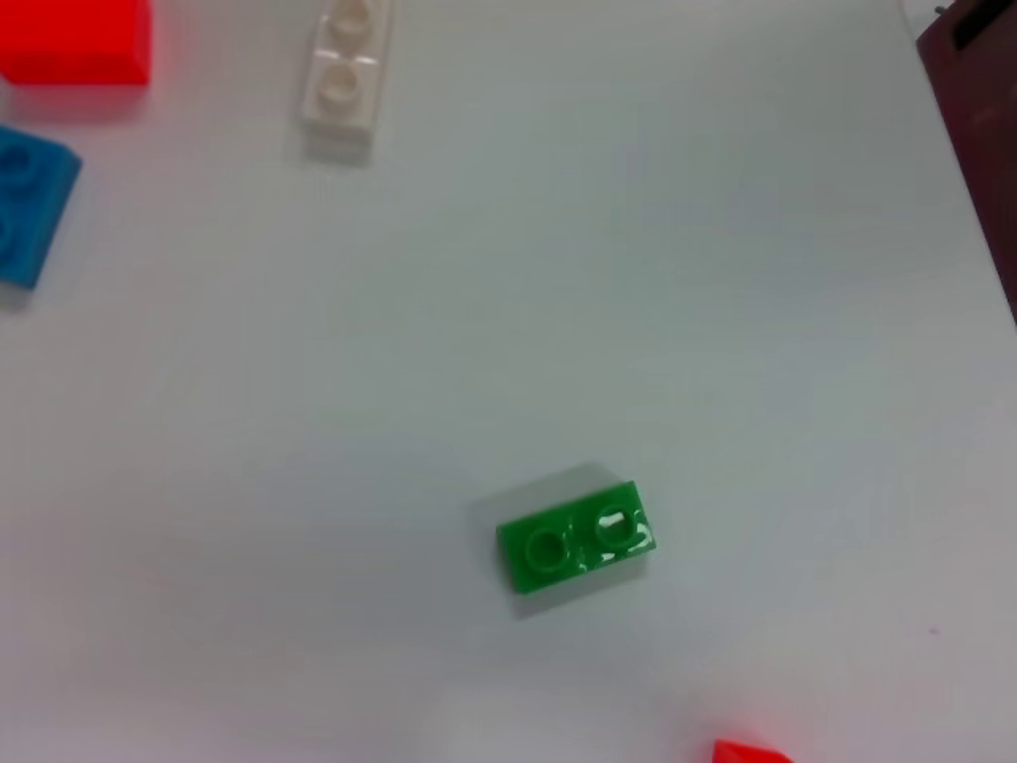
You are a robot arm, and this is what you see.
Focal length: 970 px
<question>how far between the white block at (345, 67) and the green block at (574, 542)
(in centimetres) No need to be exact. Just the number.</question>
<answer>12</answer>
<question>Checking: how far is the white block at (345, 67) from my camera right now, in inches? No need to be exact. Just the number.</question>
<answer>9</answer>
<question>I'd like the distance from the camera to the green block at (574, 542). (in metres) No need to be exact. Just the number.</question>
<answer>0.21</answer>
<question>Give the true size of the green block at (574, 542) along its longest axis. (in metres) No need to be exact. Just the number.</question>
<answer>0.03</answer>
